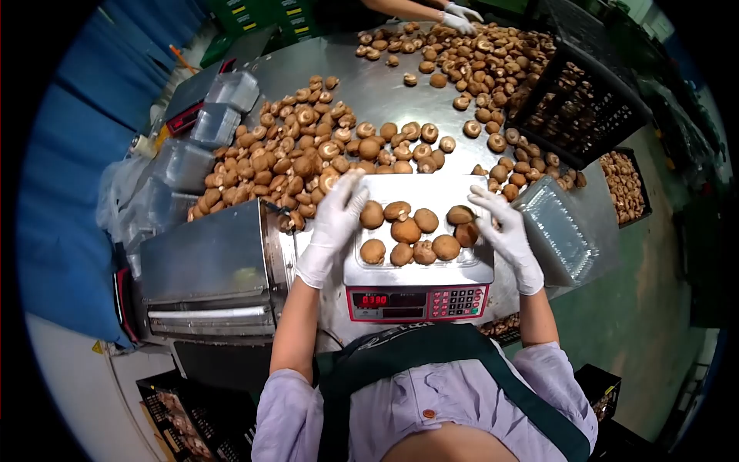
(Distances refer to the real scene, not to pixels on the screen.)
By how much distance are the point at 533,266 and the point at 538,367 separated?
0.544 feet

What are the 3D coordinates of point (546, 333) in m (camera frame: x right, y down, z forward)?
(0.290, 0.167, 0.305)

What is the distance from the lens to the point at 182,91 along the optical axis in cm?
58.7

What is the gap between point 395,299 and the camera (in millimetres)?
474

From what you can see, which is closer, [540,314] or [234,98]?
[540,314]

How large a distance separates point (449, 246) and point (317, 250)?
221mm

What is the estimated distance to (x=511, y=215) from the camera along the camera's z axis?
0.319 m

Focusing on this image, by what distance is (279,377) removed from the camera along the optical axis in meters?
0.285

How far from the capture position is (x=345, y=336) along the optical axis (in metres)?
0.525

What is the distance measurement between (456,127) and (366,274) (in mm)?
470

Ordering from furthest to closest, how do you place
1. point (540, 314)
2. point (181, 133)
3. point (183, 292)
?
point (181, 133), point (183, 292), point (540, 314)

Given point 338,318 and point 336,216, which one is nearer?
point 336,216

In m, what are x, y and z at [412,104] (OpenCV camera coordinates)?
(0.104, -0.390, 0.614)

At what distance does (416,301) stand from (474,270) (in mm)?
135

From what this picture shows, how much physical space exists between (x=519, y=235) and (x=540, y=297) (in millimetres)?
119

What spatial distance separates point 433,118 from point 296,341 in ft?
2.001

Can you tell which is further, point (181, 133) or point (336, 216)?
point (181, 133)

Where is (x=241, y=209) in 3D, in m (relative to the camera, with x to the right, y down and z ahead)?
(-0.269, -0.055, 0.411)

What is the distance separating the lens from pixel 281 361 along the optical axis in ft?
1.055

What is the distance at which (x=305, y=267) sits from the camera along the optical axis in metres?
0.330

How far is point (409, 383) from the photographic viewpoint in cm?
22.8

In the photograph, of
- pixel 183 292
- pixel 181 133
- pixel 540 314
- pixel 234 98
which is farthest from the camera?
pixel 181 133

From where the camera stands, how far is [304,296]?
1.090 ft
